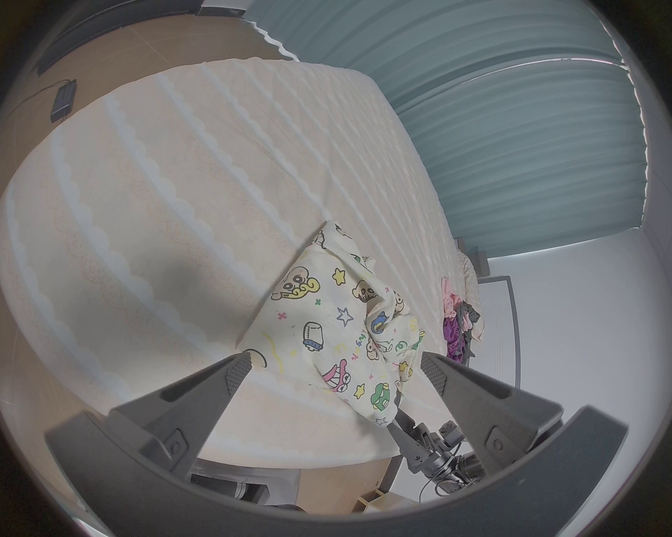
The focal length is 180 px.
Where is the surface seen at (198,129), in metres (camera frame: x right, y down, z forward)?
(-0.160, -0.162, 0.145)

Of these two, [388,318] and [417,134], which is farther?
[417,134]

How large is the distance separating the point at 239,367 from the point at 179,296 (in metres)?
0.100

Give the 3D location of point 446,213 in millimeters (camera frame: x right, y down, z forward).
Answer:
(1074, -541, 1552)

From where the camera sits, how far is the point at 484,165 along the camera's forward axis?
106.3 cm

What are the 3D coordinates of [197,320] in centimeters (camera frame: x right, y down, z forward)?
(-12.1, 4.5, 13.2)

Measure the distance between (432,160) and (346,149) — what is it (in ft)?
4.346

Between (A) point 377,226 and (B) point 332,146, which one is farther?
(A) point 377,226

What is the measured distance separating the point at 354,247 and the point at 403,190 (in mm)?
454

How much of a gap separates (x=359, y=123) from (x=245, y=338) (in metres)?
0.593

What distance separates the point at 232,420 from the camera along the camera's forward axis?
0.129 metres

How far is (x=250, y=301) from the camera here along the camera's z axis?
17.1cm

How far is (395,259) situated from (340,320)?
271 millimetres

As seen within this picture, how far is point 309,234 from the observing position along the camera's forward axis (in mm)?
244

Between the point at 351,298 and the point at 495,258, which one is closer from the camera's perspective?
the point at 351,298

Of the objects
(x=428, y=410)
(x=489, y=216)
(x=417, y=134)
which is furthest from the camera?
(x=489, y=216)

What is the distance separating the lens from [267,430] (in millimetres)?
149

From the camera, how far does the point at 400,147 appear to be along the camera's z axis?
701 mm

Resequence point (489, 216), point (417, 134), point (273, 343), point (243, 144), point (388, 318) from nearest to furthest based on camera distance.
point (273, 343), point (243, 144), point (388, 318), point (417, 134), point (489, 216)

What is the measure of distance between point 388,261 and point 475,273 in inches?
67.08

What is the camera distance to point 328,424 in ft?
0.674

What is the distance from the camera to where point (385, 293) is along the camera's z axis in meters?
0.235

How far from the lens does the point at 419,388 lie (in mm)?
447
